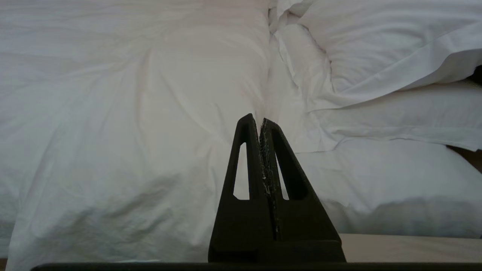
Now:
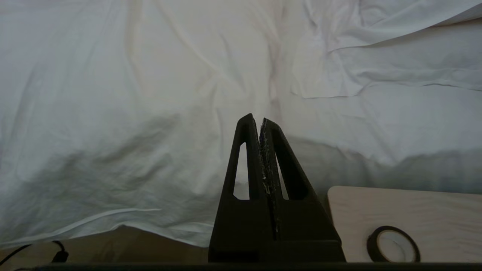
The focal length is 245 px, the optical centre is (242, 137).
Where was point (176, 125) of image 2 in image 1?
[177, 184]
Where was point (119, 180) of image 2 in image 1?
[123, 233]
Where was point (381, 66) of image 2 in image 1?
[351, 125]
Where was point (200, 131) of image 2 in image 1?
[198, 188]
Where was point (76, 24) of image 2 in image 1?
[92, 94]
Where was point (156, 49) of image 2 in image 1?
[160, 116]
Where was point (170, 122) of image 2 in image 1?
[172, 181]
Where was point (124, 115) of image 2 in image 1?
[132, 175]
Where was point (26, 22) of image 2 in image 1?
[48, 92]
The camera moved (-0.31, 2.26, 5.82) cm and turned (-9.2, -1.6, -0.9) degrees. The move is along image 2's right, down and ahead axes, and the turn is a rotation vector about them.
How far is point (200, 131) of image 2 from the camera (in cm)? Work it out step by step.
Same point in image 1: (198, 188)
Lens distortion: small
Corrected for the turn = (198, 188) rotated by (9.2, 1.6, 0.9) degrees = (205, 147)
Shift in y = 147 - 131 = 16 px
Pixels from centre = 147 - 137 = 10 px
Depth = (focal length × move down - pixels from centre × move ahead) / shift = (245 × 2.26 - 10 × 5.82) / 16 = (553.7 - 58.2) / 16 = 495.5 / 16 = 31.0 cm
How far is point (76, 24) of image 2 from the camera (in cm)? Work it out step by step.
Same point in image 1: (92, 94)
Lens distortion: small
Corrected for the turn = (92, 94) rotated by (9.2, 1.6, 0.9) degrees = (96, 51)
Shift in y = 51 - 24 = 27 px
Pixels from centre = 51 - 137 = -86 px
Depth = (focal length × move down - pixels from centre × move ahead) / shift = (245 × 2.26 - (-86) × 5.82) / 27 = (553.7 - (-500.52)) / 27 = 1054.22 / 27 = 39.0 cm
